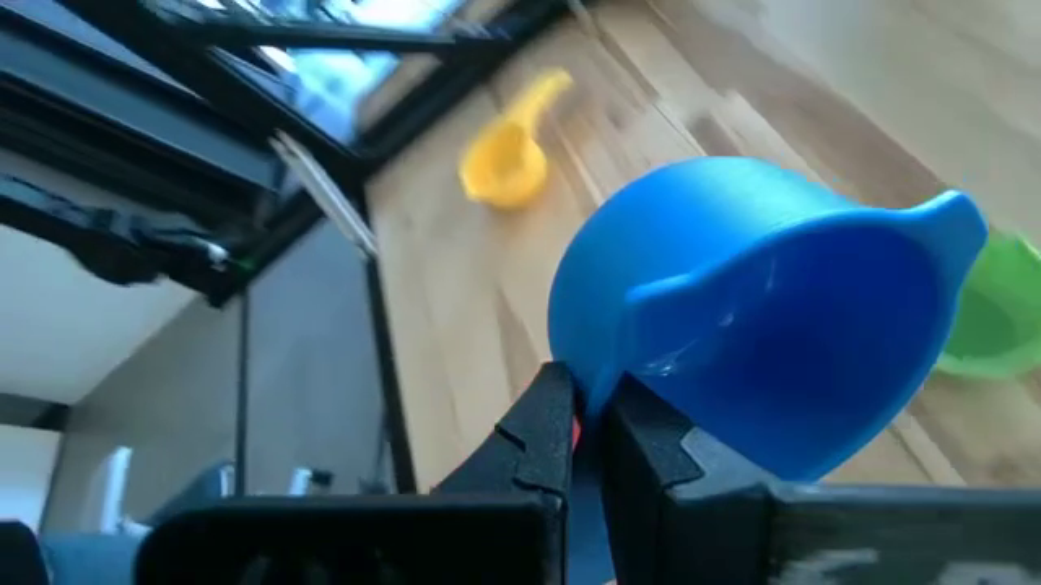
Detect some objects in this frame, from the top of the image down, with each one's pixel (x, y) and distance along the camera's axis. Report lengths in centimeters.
yellow plastic scoop: [505, 166]; 45.6 cm
green plastic bowl: [996, 333]; 25.0 cm

